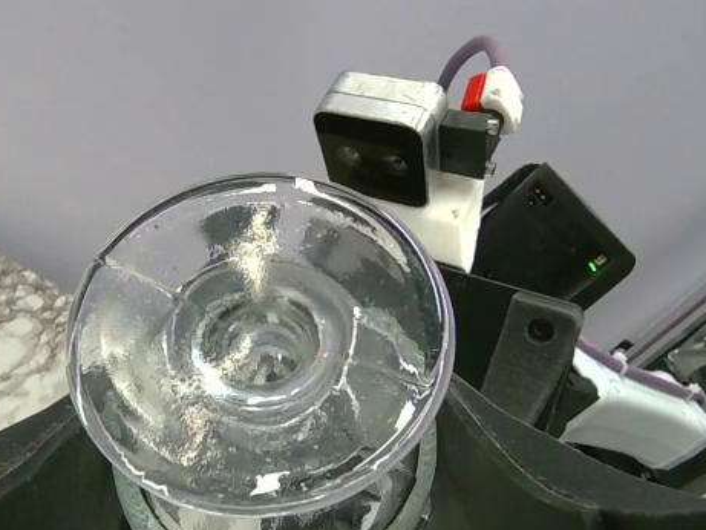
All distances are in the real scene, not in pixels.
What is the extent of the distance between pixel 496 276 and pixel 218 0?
1.460ft

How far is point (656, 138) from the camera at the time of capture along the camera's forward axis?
626 mm

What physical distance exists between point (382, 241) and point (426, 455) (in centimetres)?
4.8

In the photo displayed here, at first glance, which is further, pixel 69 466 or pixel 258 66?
pixel 258 66

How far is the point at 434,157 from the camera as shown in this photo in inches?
8.22

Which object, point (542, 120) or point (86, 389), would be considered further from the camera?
point (542, 120)

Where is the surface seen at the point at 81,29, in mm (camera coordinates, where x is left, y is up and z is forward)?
(276, 239, 601)

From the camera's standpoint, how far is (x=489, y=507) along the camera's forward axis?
9.3 centimetres

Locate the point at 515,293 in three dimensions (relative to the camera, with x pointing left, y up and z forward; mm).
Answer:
(-52, -9, 200)

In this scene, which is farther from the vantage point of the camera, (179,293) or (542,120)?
(542,120)

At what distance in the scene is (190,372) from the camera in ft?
0.330

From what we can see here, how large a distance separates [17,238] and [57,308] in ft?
0.397

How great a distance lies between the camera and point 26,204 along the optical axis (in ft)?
2.316

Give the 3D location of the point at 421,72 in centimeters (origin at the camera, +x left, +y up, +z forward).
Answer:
(-6.6, 18.7, 60.4)

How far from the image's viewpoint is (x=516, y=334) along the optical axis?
0.192 metres

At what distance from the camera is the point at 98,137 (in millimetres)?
658

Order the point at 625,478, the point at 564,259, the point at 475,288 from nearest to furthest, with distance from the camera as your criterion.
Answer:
the point at 625,478, the point at 475,288, the point at 564,259

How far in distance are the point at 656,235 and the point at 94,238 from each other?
0.651m

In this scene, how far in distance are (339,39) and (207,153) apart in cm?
18.8

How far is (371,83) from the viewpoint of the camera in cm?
21.1

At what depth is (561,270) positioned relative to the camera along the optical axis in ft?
0.867

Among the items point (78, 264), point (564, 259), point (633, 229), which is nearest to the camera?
point (564, 259)

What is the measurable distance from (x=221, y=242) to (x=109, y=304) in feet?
0.073
